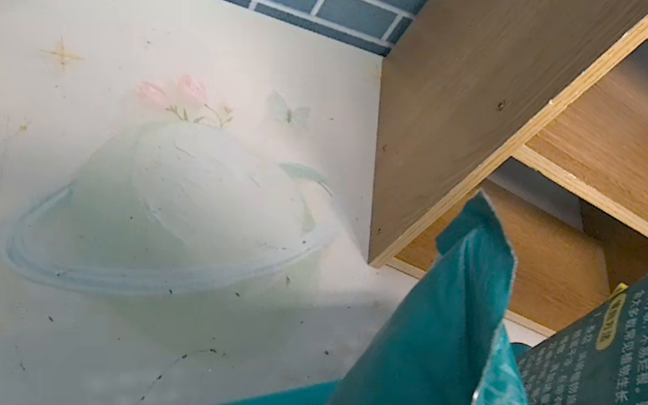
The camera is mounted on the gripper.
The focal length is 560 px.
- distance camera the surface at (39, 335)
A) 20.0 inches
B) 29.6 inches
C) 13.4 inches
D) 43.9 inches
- C)
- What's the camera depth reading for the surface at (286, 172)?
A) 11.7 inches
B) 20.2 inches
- B)
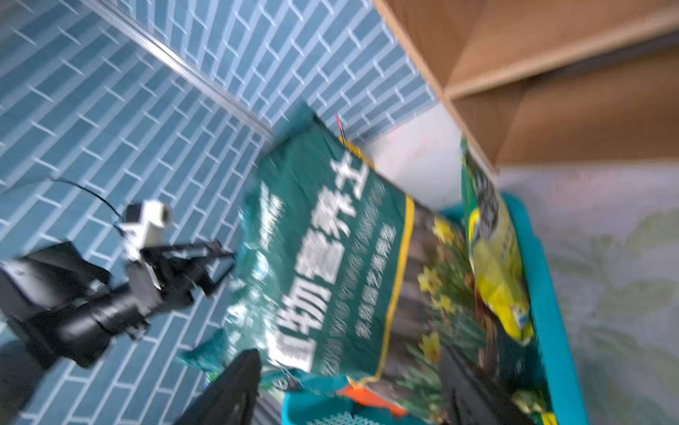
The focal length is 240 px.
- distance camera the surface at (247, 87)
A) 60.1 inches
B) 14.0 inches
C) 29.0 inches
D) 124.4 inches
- C)
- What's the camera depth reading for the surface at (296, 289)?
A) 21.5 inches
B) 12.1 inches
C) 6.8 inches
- C)
